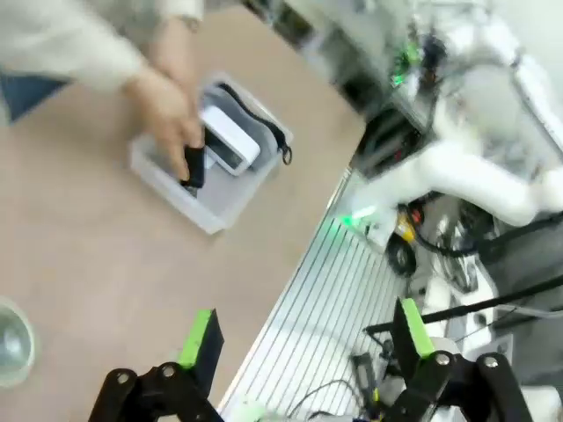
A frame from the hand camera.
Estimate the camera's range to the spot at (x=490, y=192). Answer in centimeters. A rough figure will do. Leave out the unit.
71

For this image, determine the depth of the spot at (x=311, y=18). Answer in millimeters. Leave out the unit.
1696

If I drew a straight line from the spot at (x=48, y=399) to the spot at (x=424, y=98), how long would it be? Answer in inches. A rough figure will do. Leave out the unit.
99

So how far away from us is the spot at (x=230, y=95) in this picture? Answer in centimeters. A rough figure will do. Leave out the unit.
58

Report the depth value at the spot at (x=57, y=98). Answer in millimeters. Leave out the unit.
460

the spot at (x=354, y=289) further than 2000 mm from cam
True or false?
False.

